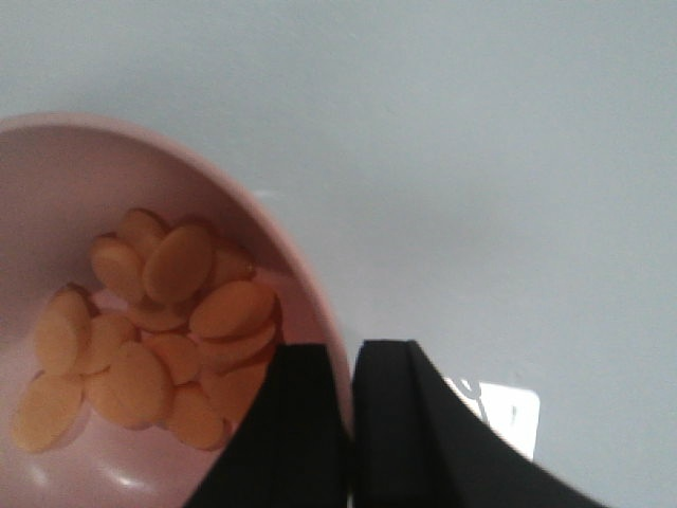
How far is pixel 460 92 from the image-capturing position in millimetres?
200

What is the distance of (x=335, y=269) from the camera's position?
20.4 cm

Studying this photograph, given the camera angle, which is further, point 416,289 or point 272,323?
point 416,289

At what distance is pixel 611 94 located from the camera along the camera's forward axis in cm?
19.5

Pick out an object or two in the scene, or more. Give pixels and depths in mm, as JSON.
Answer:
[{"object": "bowl", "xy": [65, 168], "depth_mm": 126}, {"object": "ham", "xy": [148, 327], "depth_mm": 154}]

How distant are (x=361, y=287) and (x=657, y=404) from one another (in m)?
0.119

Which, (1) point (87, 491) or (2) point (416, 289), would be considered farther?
(2) point (416, 289)

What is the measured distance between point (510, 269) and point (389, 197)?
5.3cm

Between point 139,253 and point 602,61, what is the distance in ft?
0.577

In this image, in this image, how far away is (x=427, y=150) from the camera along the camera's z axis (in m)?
0.202

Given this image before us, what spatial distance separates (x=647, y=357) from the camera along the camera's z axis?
0.196 metres

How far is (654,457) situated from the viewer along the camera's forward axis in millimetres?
196

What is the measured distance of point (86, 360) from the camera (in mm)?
155

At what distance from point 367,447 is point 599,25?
184 millimetres

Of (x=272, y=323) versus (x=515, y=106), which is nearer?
(x=272, y=323)

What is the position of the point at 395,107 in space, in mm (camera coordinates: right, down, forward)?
(23, -52, 202)

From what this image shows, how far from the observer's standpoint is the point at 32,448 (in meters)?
0.153

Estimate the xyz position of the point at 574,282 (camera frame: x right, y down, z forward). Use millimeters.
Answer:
(90, 15, 197)
